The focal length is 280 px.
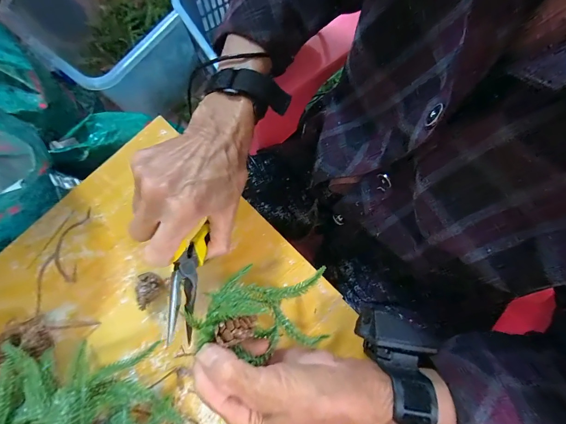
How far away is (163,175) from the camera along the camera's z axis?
0.210 m

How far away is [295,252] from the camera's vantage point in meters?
0.308

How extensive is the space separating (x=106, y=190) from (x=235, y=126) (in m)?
0.191

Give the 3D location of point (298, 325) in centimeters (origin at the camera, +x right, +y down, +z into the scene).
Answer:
(1.6, 11.8, 29.6)

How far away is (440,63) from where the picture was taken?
210mm

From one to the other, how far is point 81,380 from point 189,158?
21.2 cm

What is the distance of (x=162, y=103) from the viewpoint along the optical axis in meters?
0.862

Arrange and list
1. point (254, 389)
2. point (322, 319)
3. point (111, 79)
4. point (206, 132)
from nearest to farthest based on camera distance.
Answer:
point (254, 389) < point (206, 132) < point (322, 319) < point (111, 79)

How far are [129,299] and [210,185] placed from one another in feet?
0.568

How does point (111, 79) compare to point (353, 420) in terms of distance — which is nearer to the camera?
point (353, 420)

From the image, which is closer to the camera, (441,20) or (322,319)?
(441,20)

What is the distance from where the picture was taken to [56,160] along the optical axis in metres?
0.529

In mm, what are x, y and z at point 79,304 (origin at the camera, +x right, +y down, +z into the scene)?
(-214, 98, 300)

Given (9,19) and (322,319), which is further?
(9,19)

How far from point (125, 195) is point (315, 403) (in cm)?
28.5

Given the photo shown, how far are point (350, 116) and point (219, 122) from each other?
14.8 cm

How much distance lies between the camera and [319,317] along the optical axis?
29.7 centimetres

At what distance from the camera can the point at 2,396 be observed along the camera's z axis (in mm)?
226

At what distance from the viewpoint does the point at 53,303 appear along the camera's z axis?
0.298 meters

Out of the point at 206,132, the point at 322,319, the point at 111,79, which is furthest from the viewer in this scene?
the point at 111,79

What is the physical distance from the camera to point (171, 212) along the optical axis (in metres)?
0.207

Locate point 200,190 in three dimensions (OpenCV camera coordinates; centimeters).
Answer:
(-6.2, -1.6, 21.4)

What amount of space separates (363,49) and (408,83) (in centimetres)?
5.0
